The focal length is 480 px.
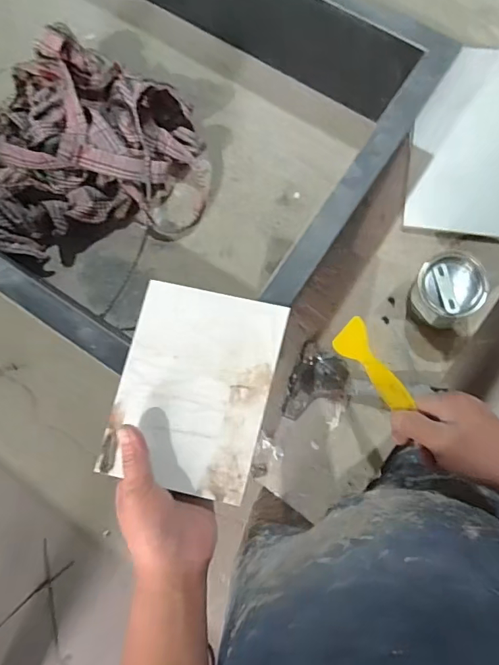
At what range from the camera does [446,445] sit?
409 millimetres

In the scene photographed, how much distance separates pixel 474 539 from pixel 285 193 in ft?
1.634

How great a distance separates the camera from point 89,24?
765mm

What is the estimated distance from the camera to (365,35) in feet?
1.876

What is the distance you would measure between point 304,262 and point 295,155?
0.919 ft

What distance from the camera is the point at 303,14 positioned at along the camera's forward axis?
0.618m

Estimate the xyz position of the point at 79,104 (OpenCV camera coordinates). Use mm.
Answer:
(-223, -305, 653)

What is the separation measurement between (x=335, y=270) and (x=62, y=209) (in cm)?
36.8

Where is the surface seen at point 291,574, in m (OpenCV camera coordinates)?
(0.034, 0.189, 0.374)

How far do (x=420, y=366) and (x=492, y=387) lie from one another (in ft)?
3.256

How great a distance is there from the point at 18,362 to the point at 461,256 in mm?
1375

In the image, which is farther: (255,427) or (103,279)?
(103,279)

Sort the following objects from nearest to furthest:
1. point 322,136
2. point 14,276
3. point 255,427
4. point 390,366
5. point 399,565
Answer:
1. point 399,565
2. point 255,427
3. point 14,276
4. point 390,366
5. point 322,136

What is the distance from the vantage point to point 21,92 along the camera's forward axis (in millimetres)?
699

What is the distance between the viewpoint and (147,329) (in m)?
0.475

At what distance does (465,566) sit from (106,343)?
1.190ft

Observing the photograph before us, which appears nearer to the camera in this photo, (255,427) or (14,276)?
(255,427)

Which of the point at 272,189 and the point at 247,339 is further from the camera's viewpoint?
the point at 272,189

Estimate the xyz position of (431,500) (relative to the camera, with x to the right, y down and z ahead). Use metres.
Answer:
(0.165, 0.151, 0.416)

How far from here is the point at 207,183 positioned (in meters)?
0.678

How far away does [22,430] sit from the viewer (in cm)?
149.1

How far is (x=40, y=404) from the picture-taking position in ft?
4.918

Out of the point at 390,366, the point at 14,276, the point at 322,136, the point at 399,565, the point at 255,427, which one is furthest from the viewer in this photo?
the point at 322,136
